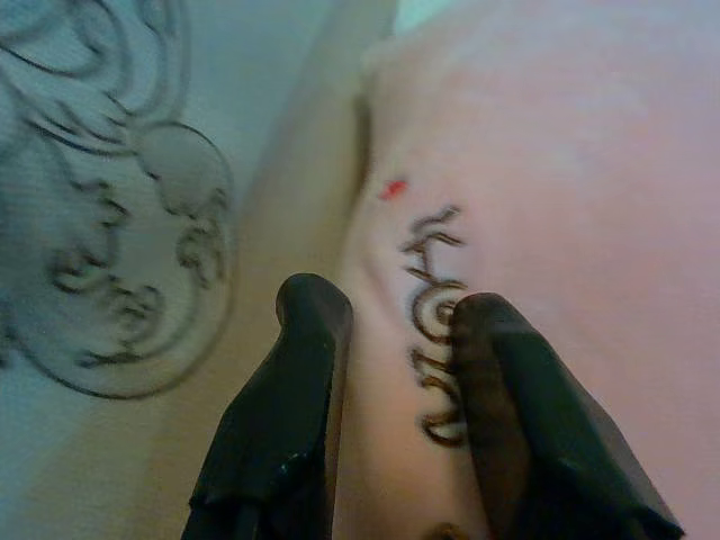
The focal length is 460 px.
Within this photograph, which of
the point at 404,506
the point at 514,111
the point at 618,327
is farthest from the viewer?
the point at 514,111

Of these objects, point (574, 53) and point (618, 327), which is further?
point (574, 53)

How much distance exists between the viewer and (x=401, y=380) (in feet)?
0.30

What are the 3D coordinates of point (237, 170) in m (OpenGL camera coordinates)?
(-0.041, 0.033, -0.150)

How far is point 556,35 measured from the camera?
167mm

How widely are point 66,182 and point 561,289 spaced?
11.3cm

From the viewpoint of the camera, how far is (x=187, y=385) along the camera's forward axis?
0.12 m

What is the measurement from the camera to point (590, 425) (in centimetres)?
6.3

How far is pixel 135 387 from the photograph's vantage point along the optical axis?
0.357 ft

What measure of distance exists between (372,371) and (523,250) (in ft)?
0.16

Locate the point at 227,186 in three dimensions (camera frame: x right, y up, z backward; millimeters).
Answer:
(-43, 27, -144)

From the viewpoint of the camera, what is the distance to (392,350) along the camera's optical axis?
0.314 feet

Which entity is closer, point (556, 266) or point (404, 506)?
point (404, 506)

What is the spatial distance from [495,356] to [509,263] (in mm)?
42

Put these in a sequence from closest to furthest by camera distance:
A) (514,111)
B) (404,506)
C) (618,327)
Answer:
(404,506), (618,327), (514,111)

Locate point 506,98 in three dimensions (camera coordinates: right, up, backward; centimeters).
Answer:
(4.5, 5.5, -14.4)

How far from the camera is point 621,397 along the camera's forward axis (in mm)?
96

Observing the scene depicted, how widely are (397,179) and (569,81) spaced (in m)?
0.07

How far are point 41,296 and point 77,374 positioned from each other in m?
0.02

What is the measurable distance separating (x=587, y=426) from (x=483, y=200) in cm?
6.8

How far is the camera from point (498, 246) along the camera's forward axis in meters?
0.11

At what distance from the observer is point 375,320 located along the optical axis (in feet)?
0.33
